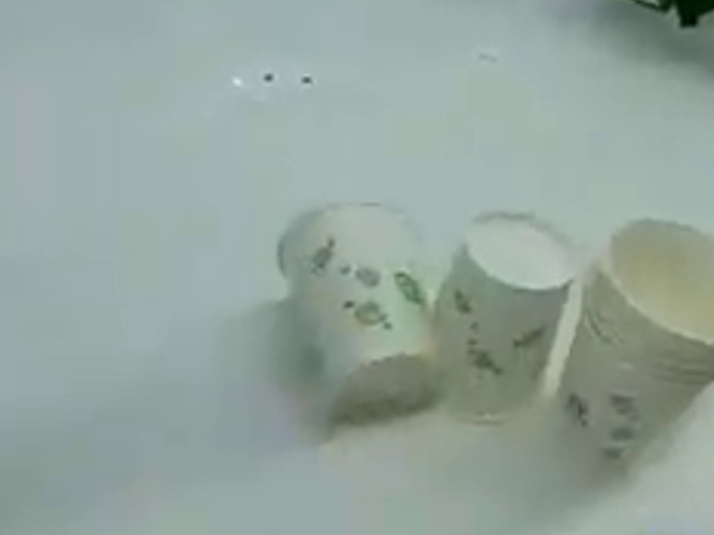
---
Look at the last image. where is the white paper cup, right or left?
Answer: right
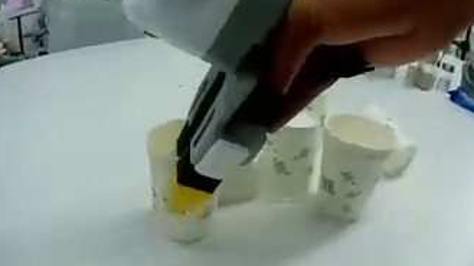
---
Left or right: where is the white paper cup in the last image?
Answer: right
